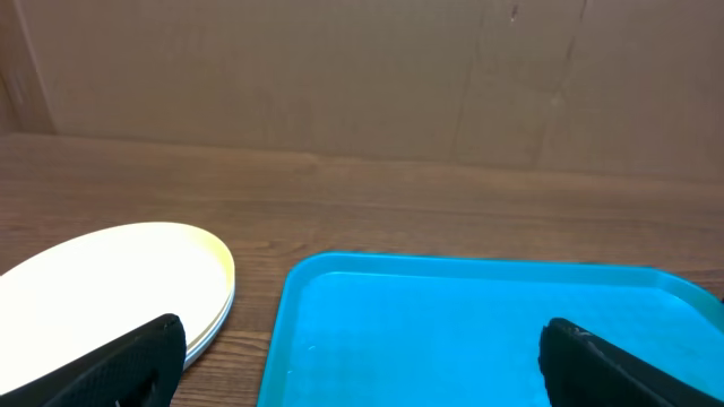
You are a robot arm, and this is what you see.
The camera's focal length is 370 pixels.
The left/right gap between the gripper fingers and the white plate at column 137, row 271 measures 206 mm left.
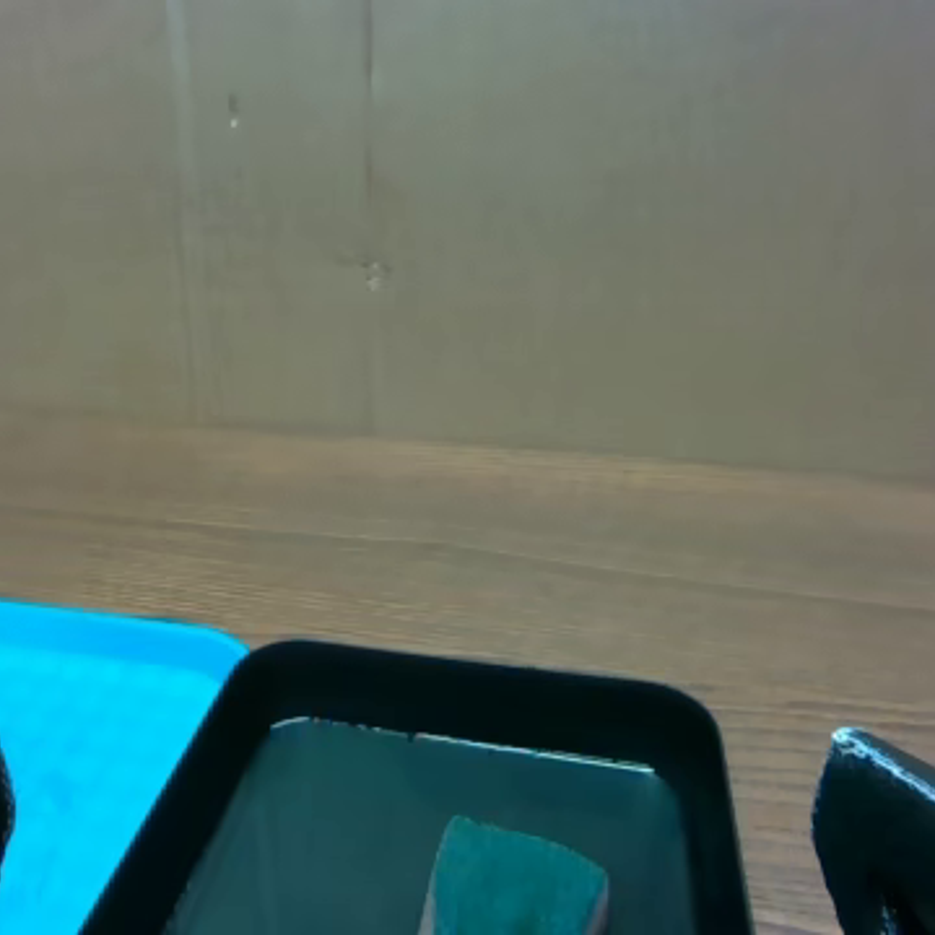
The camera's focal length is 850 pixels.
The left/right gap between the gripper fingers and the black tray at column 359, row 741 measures 21 mm left.
